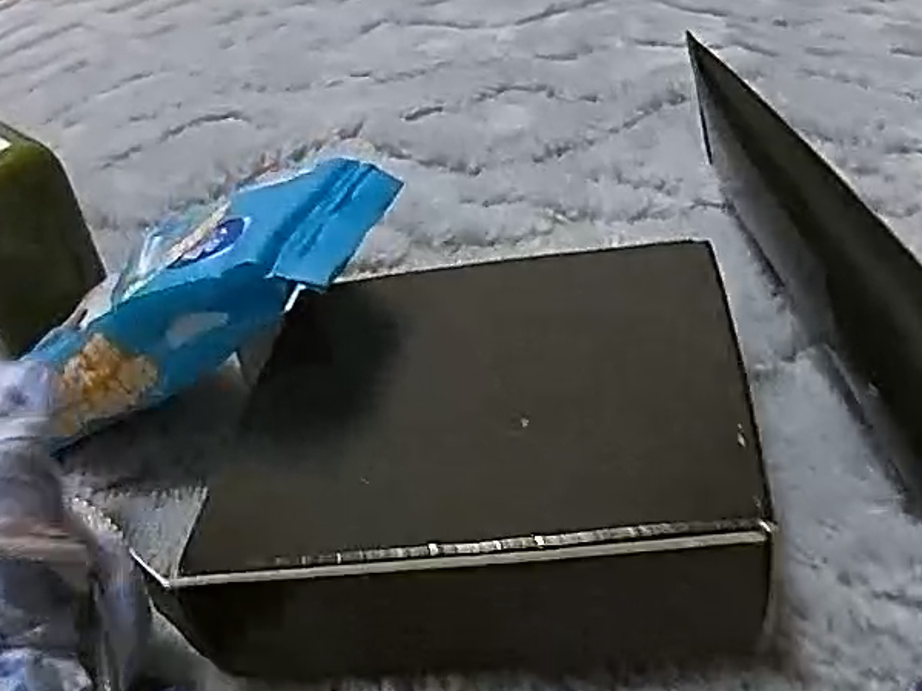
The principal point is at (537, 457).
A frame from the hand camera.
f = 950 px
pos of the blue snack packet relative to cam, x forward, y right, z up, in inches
5.3, -1.9, 1.0
